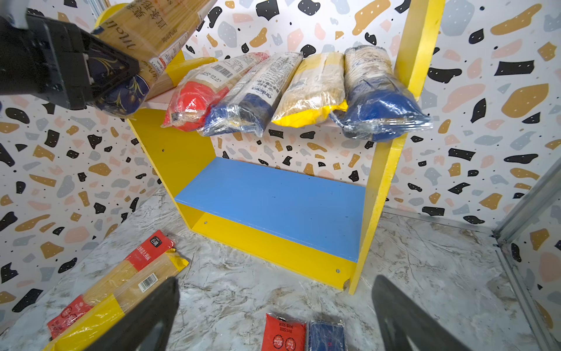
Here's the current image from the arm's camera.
Q1. In a swap of the red-ended spaghetti pack seen at (205, 85) and the yellow-ended pack seen at (314, 94), is the red-ended spaghetti pack seen at (205, 85)'s trip across the image toward the left or right?
A1. right

Q2. Would moving the red-ended spaghetti pack seen at (205, 85) rightward in the camera view bring it horizontally closer to the yellow-ended pack seen at (314, 94)?
A2. yes

